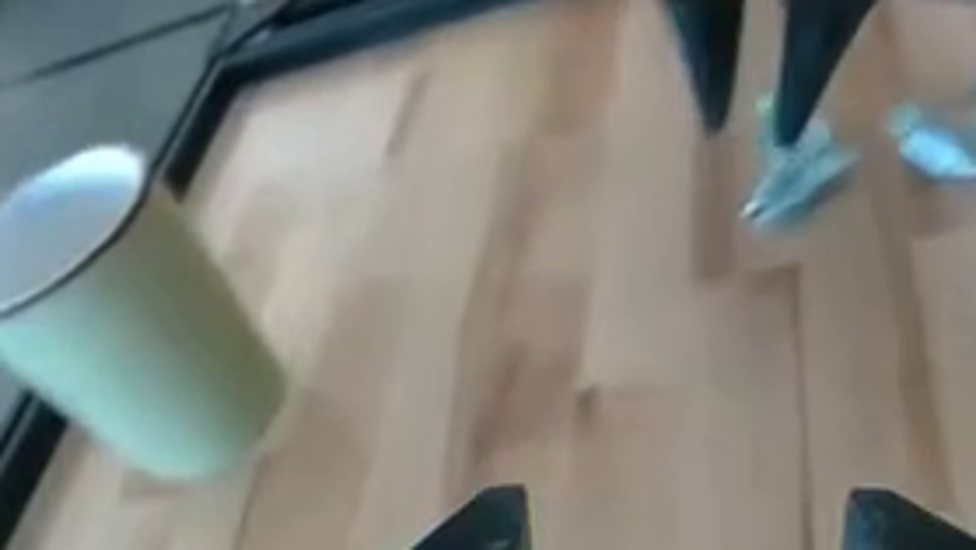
Can I get the width of the taller beige cup, in centimetres?
Answer: 8.5 cm.
Please estimate the real-world length of the taller beige cup, taking its longest visible dimension. [centimetres]
Answer: 13.7 cm.
